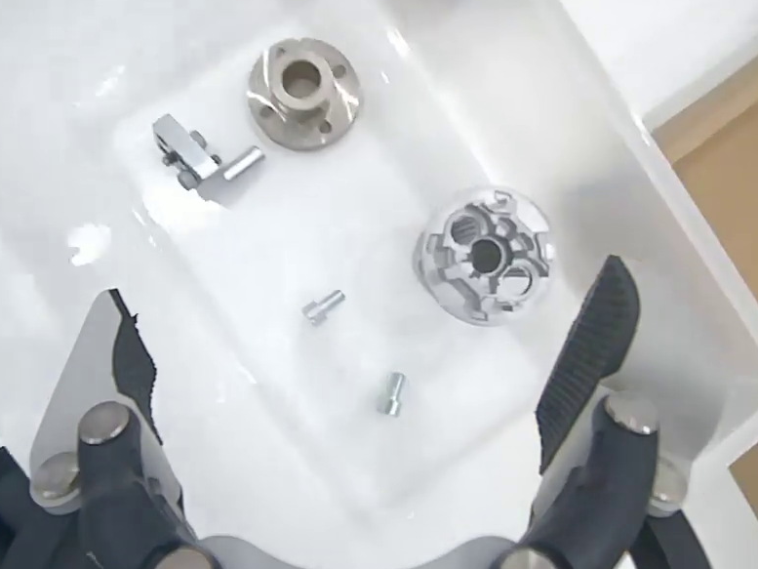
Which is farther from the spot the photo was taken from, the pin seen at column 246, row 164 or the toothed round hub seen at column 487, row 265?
pin
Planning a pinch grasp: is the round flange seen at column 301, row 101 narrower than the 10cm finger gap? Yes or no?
Yes
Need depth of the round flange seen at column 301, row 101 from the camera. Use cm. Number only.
22.4
